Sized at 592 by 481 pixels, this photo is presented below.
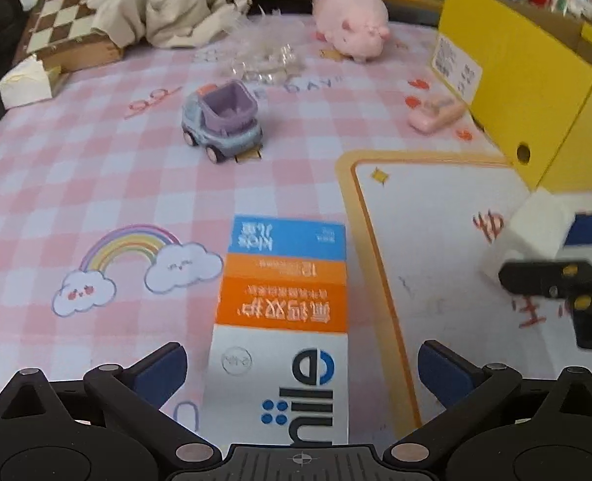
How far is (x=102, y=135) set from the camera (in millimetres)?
280

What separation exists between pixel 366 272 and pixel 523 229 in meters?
0.091

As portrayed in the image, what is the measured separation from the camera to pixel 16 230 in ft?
0.708

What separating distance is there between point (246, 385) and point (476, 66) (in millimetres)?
342

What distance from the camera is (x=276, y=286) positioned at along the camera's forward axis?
150mm

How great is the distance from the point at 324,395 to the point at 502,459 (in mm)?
80

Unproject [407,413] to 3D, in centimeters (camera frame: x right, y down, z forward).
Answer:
(5.4, 8.3, 15.8)

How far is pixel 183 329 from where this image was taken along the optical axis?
0.592 ft

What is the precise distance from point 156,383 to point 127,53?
0.434m

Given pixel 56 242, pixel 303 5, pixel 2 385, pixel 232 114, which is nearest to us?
pixel 2 385

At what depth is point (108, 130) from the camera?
0.285 metres

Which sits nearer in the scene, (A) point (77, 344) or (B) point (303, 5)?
(A) point (77, 344)

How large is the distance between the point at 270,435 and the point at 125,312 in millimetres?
114

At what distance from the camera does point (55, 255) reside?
0.671 ft

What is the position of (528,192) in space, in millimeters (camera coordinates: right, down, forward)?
(192, -42, 260)

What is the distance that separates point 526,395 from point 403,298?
0.122m

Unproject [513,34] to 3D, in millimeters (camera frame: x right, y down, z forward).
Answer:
(181, -177, 235)

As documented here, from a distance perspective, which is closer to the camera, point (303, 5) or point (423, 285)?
point (423, 285)

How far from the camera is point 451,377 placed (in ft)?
0.343

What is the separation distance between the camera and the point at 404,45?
0.425 metres

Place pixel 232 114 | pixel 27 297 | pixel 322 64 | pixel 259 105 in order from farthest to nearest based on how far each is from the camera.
pixel 322 64
pixel 259 105
pixel 232 114
pixel 27 297

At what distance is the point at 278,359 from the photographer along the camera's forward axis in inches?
5.18

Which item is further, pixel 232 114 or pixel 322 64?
pixel 322 64
